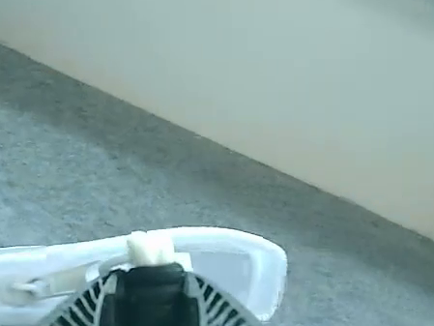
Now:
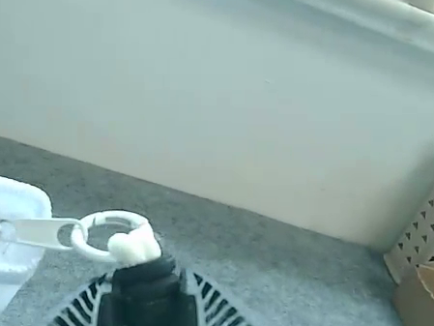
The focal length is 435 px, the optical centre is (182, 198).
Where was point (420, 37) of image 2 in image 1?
out of view
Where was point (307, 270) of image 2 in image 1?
[410, 274]
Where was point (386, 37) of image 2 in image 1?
out of view
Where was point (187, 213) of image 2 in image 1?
[293, 198]
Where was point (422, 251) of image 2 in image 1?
out of view
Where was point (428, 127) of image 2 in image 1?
out of view
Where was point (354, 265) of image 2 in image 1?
out of view
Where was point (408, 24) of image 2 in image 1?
out of view
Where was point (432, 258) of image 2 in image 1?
out of view
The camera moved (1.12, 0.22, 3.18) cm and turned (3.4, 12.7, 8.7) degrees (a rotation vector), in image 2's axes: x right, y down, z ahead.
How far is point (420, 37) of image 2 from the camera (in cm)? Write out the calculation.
Match in image 1: out of view, so can't triangulate
Depth ~ 43.9 cm
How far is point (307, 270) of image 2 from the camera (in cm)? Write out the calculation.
Match in image 1: (410, 274)
Lens distortion: small
Corrected for the turn = (410, 274) rotated by (-3.4, -12.7, -8.7) degrees = (310, 267)
Parallax in x = 310 - 307 = 3 px, too small to triangulate
Depth ~ 47.6 cm
